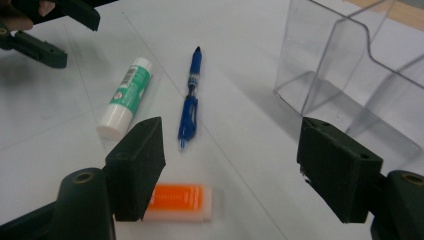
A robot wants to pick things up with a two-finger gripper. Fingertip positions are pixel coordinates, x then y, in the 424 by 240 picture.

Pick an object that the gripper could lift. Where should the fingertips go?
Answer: [[178, 90], [208, 89]]

